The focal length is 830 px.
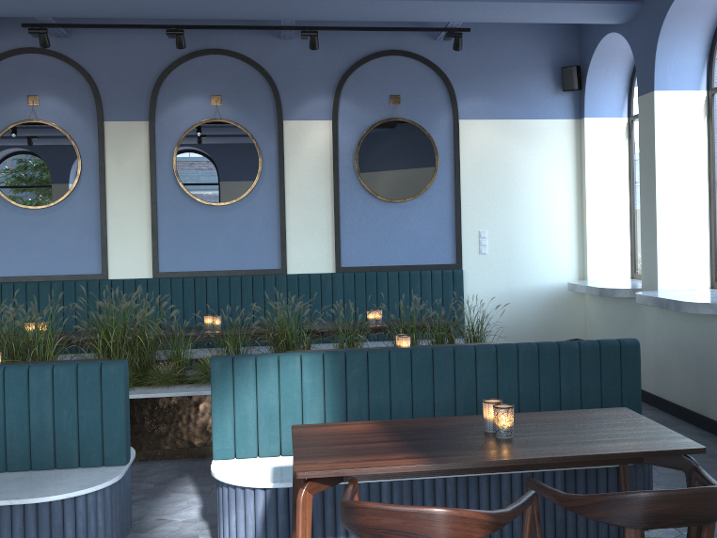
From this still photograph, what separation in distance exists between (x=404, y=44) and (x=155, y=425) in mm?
4593

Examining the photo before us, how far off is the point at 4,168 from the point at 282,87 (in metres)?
2.76

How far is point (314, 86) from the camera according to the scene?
27.3 feet

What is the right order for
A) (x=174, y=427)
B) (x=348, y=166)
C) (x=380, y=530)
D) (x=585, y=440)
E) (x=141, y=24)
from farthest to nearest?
(x=348, y=166), (x=141, y=24), (x=174, y=427), (x=585, y=440), (x=380, y=530)

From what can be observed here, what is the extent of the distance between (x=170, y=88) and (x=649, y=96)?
449cm

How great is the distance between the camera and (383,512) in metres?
2.31

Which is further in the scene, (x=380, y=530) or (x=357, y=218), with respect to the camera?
(x=357, y=218)

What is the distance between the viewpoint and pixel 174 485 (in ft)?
17.3

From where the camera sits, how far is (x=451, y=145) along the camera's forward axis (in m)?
8.46

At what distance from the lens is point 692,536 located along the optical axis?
2.82 meters

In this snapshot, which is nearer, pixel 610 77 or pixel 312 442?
pixel 312 442

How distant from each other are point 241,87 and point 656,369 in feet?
15.4

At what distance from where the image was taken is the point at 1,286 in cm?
805

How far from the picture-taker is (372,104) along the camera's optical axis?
8.38m

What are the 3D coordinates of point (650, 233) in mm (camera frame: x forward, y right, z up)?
(7040, 2500, 302)

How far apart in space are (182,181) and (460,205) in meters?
2.79

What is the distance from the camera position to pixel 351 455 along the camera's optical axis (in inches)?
117

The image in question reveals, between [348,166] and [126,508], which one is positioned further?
[348,166]

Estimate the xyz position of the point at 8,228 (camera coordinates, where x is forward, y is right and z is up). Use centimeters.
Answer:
(809, -333, 39)

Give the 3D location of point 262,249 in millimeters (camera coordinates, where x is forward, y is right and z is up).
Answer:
(8327, -946, 194)

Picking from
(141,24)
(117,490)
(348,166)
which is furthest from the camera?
(348,166)

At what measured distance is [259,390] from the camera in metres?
4.12

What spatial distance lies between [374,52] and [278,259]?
2302 millimetres
